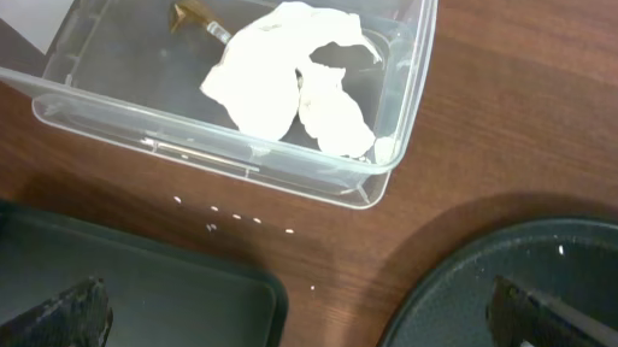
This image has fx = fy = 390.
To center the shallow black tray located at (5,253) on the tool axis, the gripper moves 24.3 cm to the left and 13.8 cm down.
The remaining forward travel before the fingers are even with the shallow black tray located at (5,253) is 18.0 cm.
